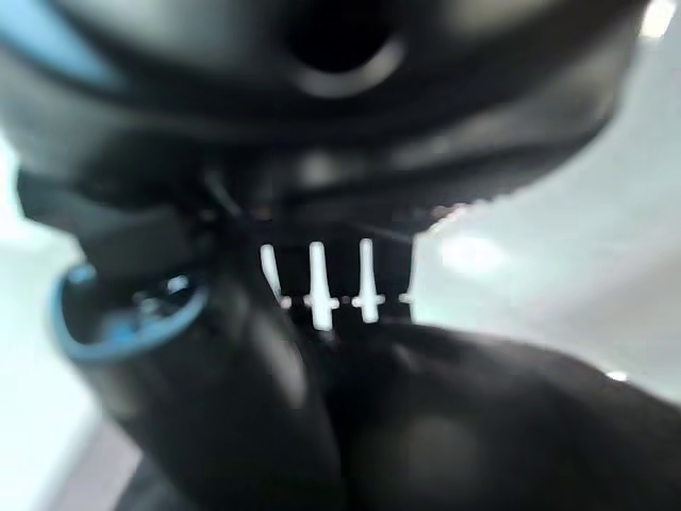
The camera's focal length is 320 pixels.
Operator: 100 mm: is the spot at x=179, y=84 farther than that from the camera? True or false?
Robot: false
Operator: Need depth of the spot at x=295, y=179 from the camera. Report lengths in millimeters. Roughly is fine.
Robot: 56 mm
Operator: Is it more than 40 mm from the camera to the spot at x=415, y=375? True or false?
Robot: true
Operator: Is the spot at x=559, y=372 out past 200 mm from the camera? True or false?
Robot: false
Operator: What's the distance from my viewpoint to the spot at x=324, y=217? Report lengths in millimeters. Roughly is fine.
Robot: 68 mm
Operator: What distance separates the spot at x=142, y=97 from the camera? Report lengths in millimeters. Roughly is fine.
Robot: 45 mm
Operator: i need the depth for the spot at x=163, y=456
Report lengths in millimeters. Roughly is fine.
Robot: 61 mm
